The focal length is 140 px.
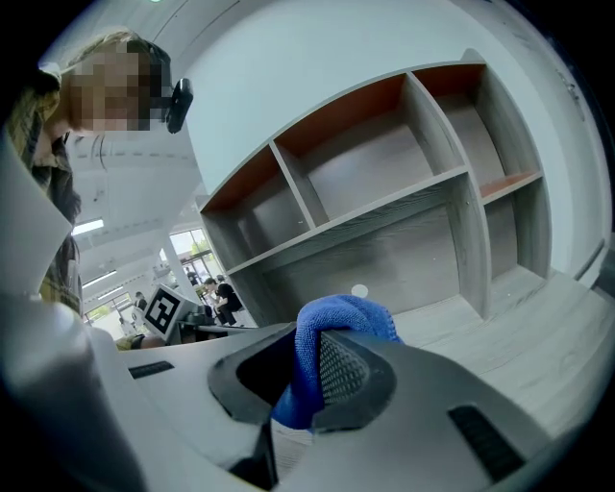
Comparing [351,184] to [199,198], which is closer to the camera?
[351,184]

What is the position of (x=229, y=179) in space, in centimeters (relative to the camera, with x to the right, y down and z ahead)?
(-19.0, -16.9, 30.7)

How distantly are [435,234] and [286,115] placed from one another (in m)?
0.533

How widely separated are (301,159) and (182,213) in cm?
342.8

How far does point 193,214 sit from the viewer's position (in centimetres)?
280.0

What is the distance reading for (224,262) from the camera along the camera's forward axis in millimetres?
402

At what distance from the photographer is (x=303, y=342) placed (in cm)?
8.7

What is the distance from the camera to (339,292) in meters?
0.441

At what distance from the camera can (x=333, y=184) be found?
0.356 metres

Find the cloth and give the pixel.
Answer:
[325, 312]

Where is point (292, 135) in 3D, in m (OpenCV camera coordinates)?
(-0.031, -0.237, 0.256)

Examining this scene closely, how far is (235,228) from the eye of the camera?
48.7 centimetres

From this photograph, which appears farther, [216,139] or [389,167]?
[216,139]

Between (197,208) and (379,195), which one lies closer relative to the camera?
(379,195)

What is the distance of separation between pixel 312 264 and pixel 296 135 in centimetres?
34.4

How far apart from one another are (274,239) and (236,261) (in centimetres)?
14.4

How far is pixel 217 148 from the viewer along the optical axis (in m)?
0.447

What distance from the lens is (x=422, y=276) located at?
1.107ft
